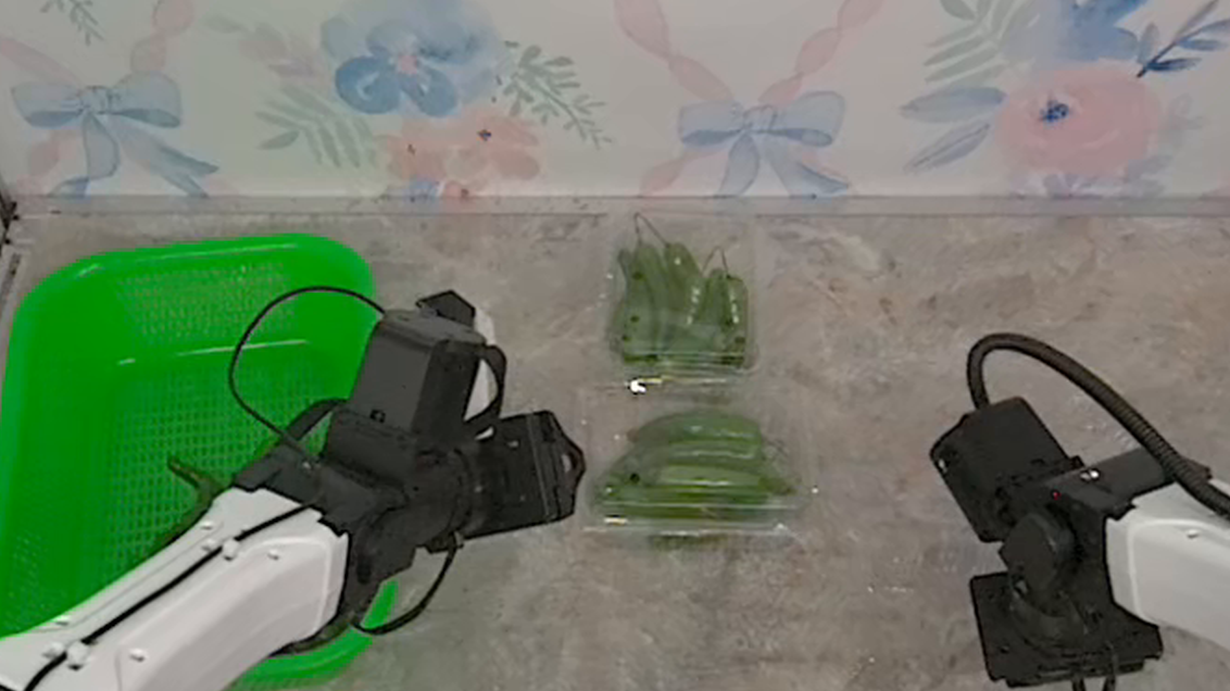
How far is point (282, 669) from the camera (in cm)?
56.5
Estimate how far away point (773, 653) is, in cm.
96.3
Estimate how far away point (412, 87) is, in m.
1.168
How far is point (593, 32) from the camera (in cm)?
112.1
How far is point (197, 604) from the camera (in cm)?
55.4
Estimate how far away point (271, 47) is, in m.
1.138
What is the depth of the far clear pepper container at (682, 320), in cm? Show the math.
Edge pixels: (604, 305), (760, 336)
True span ≈ 12.8 cm
Apparent span = √((760 - 604)² + (336 - 305)²) = 159 px
Focal length ≈ 1380 px
Depth = focal length · true span / apparent span = 1380 · 12.8 / 159 = 111.1 cm
